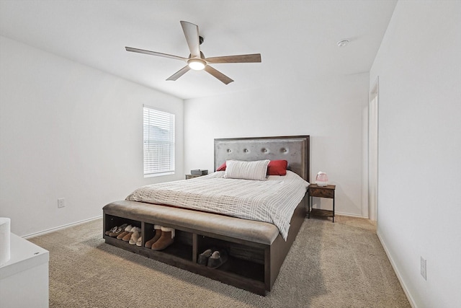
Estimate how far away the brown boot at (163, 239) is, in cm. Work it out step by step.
Edges: (169, 227), (158, 250)
Physical span ~ 25.7 cm
Apparent span = sqrt((169 - 158)**2 + (250 - 227)**2) = 25 px
Focal length ~ 210 px
Distance = focal length * physical span / apparent span = 210 * 25.7 / 25 = 215.9 cm
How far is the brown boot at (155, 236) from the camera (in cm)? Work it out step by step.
Edges: (159, 225), (148, 248)
Physical span ~ 25.9 cm
Apparent span = sqrt((159 - 148)**2 + (248 - 225)**2) = 25 px
Distance = focal length * physical span / apparent span = 210 * 25.9 / 25 = 217.6 cm
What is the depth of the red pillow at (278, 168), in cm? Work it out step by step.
Edges: (267, 167), (287, 167)
Physical span ~ 35.4 cm
Apparent span = 287 - 267 = 20 px
Distance = focal length * physical span / apparent span = 210 * 35.4 / 20 = 371.7 cm
